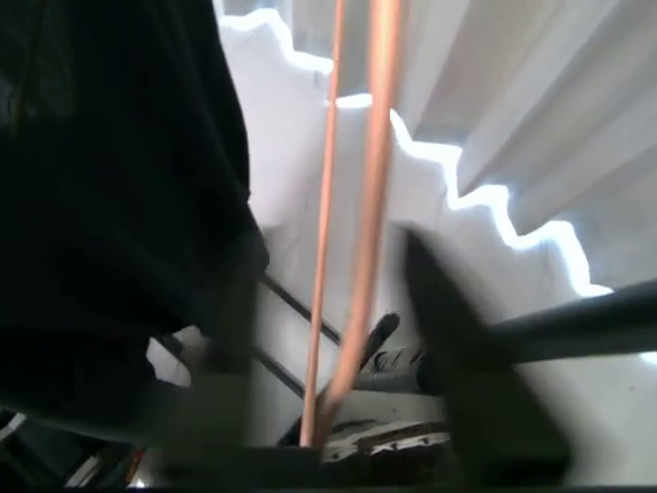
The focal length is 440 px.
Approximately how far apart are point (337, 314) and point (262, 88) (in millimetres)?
660

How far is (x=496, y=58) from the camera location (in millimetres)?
857

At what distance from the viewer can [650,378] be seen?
43.73 inches

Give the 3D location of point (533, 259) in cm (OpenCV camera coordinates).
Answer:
(50.6, 3.3, 112.3)

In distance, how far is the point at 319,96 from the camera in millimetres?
1230

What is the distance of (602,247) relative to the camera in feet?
3.37

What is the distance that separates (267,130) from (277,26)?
315 mm

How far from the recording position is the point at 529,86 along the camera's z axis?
0.85 m

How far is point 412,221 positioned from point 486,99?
337 mm

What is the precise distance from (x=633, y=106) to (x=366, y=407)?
0.75 metres

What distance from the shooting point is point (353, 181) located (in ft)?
3.83

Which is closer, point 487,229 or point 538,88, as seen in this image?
point 538,88

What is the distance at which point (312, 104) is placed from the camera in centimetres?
122.4

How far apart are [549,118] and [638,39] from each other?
21.5cm

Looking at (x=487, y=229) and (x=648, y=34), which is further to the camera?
(x=487, y=229)

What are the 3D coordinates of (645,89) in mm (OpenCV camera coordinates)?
(495, -245, 713)

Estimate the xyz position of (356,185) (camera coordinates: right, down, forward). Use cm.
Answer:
(7.2, -15.9, 116.6)

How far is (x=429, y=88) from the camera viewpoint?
1.01 meters

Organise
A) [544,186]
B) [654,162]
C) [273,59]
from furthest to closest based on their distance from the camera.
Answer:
1. [273,59]
2. [544,186]
3. [654,162]

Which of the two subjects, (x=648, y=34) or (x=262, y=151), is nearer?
(x=648, y=34)

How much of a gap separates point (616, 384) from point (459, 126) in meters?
0.73

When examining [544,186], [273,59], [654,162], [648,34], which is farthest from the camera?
[273,59]

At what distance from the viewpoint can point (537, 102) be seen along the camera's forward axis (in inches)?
33.78
